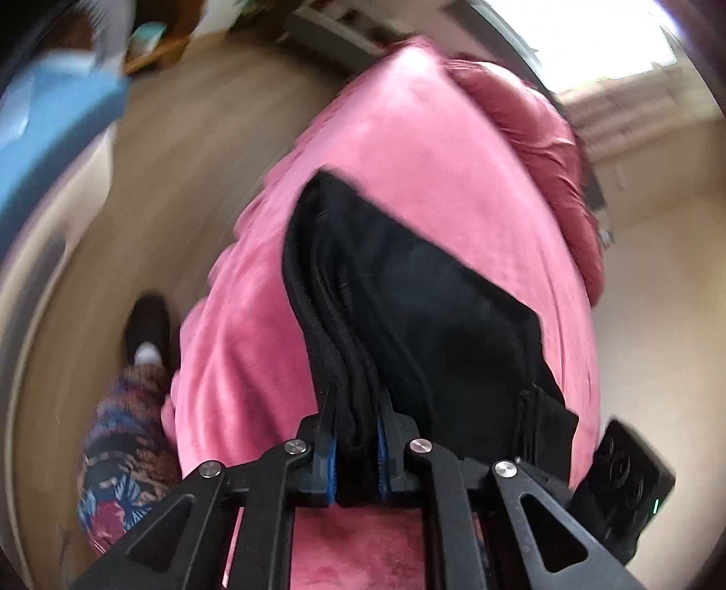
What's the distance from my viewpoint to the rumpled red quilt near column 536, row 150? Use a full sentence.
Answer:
In camera coordinates, the rumpled red quilt near column 536, row 150 has a depth of 81.1 cm.
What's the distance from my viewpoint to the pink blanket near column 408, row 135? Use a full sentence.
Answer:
In camera coordinates, the pink blanket near column 408, row 135 has a depth of 32.3 cm.
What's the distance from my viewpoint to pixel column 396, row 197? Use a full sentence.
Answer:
In camera coordinates, pixel column 396, row 197 has a depth of 26.6 cm.
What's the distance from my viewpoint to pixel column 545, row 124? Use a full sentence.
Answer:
In camera coordinates, pixel column 545, row 124 has a depth of 75.4 cm.
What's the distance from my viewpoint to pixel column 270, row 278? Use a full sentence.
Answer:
In camera coordinates, pixel column 270, row 278 has a depth of 17.7 cm.
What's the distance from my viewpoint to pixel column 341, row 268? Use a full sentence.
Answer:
In camera coordinates, pixel column 341, row 268 has a depth of 16.0 cm.
